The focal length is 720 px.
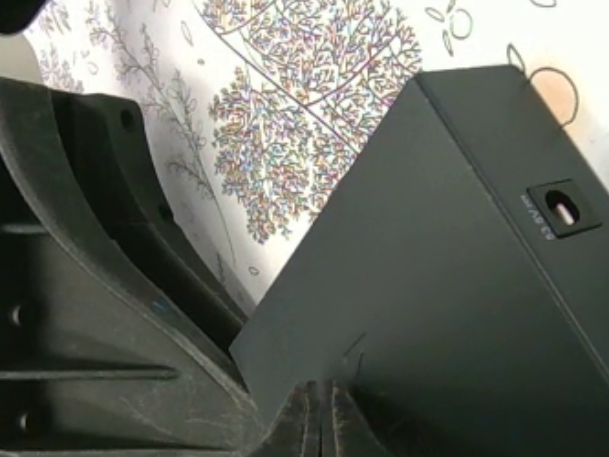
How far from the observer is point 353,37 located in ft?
0.53

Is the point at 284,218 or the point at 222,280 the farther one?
the point at 222,280

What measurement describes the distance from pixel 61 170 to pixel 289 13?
2.82 inches

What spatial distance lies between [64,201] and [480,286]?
0.12 meters

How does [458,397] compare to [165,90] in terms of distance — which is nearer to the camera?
[458,397]

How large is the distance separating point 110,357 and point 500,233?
12.6 cm

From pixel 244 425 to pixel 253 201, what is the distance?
0.214 feet

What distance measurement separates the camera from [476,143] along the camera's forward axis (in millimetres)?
107

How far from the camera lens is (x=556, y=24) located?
4.73 inches

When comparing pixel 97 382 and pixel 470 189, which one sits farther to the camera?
pixel 97 382

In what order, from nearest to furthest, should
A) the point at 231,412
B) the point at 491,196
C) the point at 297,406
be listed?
the point at 491,196 < the point at 297,406 < the point at 231,412

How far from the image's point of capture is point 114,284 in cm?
18.7

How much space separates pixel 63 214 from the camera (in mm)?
186

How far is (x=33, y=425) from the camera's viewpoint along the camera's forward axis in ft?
0.65

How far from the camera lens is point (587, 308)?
98 millimetres

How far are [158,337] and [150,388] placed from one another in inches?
0.57

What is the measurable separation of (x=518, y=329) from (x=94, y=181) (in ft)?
0.50

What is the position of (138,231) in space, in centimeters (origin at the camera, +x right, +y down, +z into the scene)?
(-4.9, 0.1, 21.4)

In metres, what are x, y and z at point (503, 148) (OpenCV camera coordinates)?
(0.030, -0.012, 0.110)

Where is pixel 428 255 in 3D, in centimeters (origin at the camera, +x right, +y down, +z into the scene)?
(2.0, 0.4, 11.6)

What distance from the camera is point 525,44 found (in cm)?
12.6

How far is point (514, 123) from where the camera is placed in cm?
11.6

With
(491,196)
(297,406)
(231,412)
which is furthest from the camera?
(231,412)
